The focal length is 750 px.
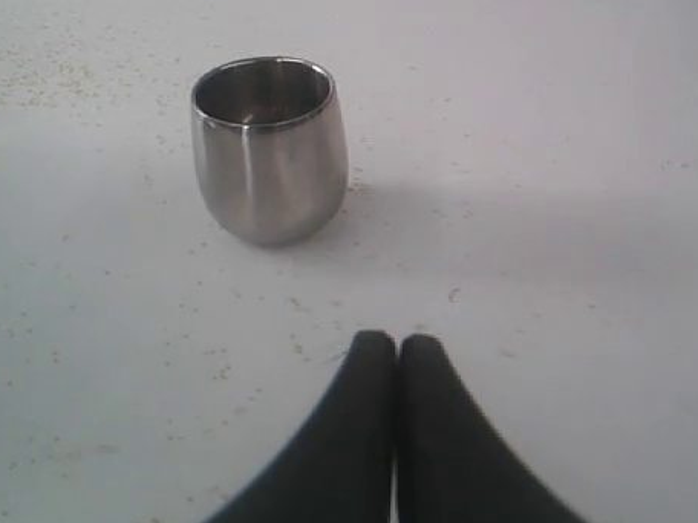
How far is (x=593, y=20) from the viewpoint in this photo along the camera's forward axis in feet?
1.878

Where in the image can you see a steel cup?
(270,153)

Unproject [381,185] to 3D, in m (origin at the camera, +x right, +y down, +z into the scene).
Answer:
(0.019, -0.043, 0.430)

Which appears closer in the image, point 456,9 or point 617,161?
point 617,161

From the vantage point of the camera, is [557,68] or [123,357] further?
[557,68]

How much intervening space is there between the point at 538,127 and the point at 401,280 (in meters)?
0.162

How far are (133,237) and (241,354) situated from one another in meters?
0.106

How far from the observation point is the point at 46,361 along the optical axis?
0.350 meters

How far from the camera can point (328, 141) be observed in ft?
1.210

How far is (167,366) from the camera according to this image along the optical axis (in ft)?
1.126

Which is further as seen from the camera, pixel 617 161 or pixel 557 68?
pixel 557 68

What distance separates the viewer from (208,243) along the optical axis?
0.402 m

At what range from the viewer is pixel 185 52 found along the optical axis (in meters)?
0.567

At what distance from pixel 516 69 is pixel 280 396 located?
12.25 inches

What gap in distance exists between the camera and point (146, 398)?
0.331 m

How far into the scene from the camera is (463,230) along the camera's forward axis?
1.300 ft

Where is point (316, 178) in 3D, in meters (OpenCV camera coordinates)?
(-0.016, -0.041, 0.371)

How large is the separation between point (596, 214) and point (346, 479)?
0.349 m
